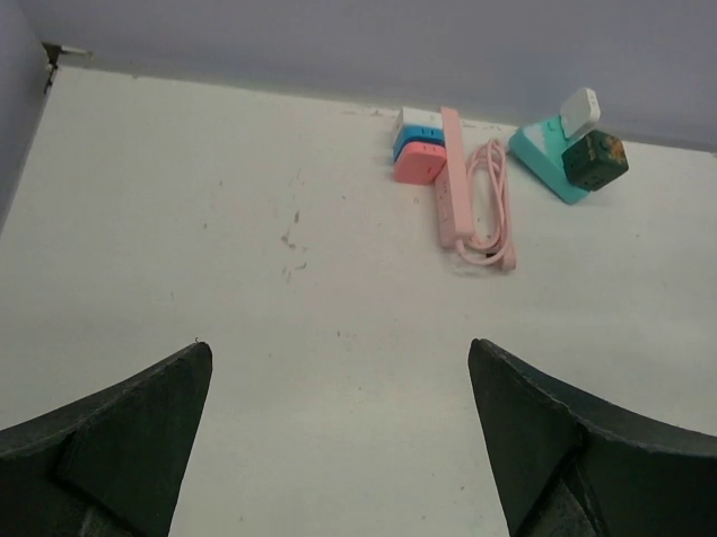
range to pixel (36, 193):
489 millimetres
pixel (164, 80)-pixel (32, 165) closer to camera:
pixel (32, 165)
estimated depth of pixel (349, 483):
427 millimetres
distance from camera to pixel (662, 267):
628 millimetres
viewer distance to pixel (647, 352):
561 millimetres
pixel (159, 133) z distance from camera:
554 millimetres
